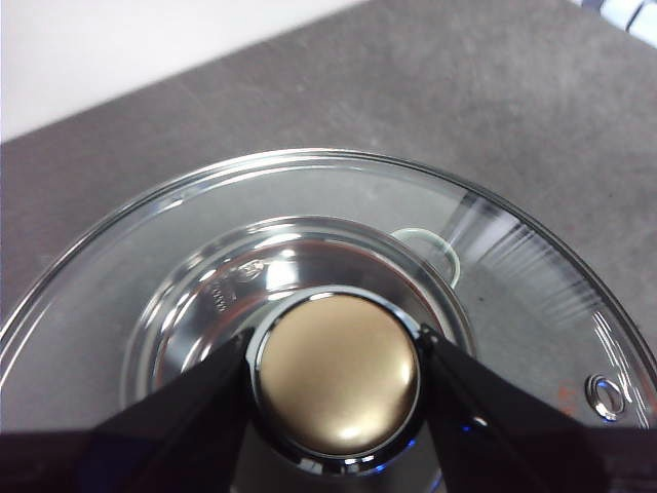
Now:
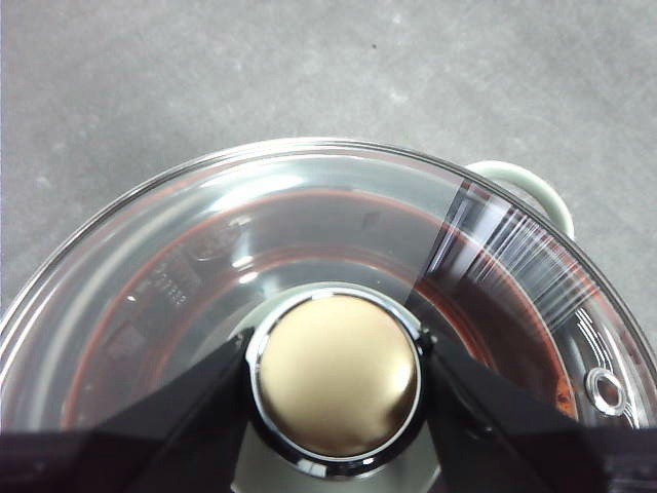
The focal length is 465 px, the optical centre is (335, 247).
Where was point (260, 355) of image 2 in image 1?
moved
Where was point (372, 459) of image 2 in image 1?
moved
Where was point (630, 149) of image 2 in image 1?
hidden
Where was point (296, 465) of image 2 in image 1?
moved
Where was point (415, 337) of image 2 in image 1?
on the gripper
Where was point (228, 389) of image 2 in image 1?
on the gripper
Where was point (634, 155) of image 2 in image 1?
hidden
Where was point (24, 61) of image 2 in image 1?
[113, 163]
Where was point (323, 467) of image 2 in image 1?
moved
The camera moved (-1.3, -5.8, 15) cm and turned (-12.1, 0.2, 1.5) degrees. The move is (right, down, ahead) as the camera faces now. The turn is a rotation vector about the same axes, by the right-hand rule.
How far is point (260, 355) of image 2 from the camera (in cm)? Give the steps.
Match in image 1: it moved, so can't triangulate
Depth by eye ≈ 10.8 cm
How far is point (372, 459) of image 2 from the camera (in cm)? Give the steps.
Match in image 1: it moved, so can't triangulate
Depth by eye ≈ 9.8 cm
